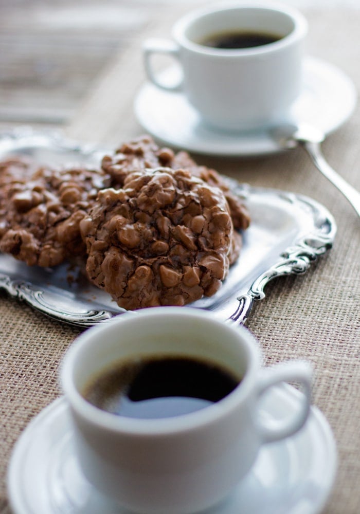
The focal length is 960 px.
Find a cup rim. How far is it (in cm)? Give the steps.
Pixel: (163, 422)
Opposite edges: (63, 388), (258, 368)
Size in pixels = √((258 − 63)² + (388 − 368)²) = 196 px
True size ≈ 7.5 cm
Depth = focal length × true size / size in pixels = 960 × 7.5 / 196 = 36.7 cm
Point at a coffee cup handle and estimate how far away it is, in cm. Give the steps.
Pixel: (304, 402)
Opposite edges: (277, 440), (294, 360)
Size in pixels = √((294 − 277)² + (440 − 360)²) = 82 px
True size ≈ 3.3 cm
Depth = focal length × true size / size in pixels = 960 × 3.3 / 82 = 38.6 cm
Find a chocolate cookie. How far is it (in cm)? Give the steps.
Pixel: (159, 238)
Opposite edges: (88, 251), (231, 227)
Size in pixels = √((231 − 88)² + (251 − 227)²) = 145 px
True size ≈ 7.6 cm
Depth = focal length × true size / size in pixels = 960 × 7.6 / 145 = 50.3 cm
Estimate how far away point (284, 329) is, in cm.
50.1
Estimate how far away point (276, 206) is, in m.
0.581
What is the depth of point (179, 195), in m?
0.506
